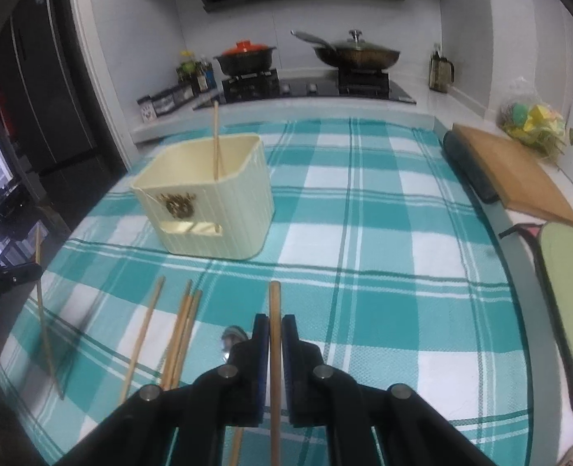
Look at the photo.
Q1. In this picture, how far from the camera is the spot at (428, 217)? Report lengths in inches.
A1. 13.8in

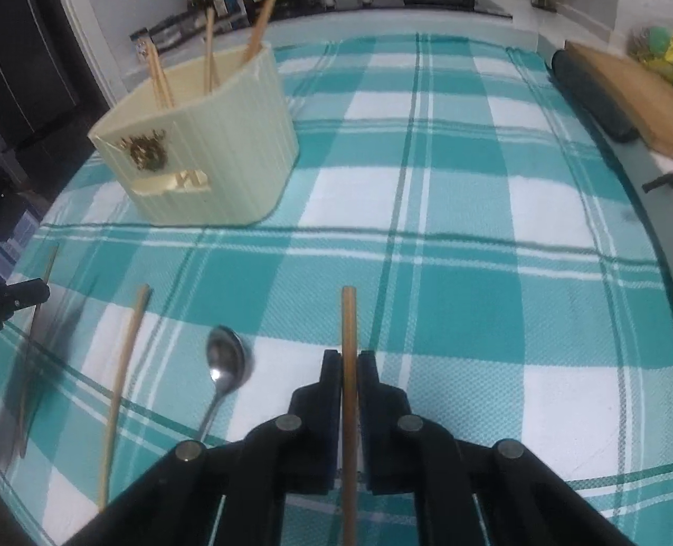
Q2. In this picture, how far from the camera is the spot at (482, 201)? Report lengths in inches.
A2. 9.8in

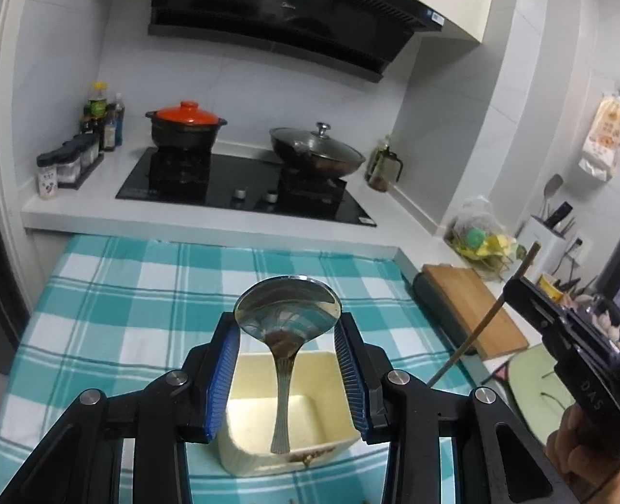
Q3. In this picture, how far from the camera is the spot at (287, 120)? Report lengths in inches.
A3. 43.4in

